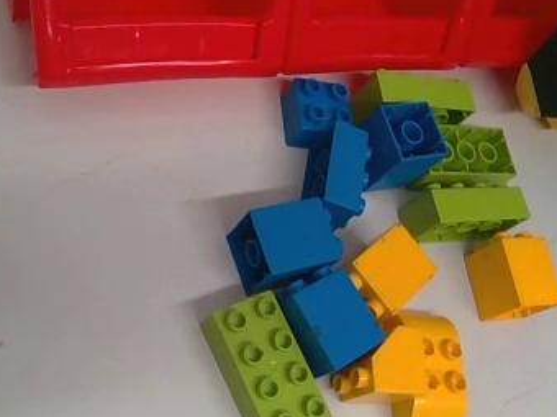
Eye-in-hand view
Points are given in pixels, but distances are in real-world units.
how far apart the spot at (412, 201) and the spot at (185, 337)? 0.146 m
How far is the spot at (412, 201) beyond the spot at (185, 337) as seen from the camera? 0.069 m
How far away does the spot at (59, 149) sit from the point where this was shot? 0.296 m
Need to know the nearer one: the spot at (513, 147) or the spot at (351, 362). the spot at (351, 362)
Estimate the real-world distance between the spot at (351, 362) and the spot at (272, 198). 0.097 m
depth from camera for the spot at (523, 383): 0.351 m
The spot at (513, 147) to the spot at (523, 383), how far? 0.155 m
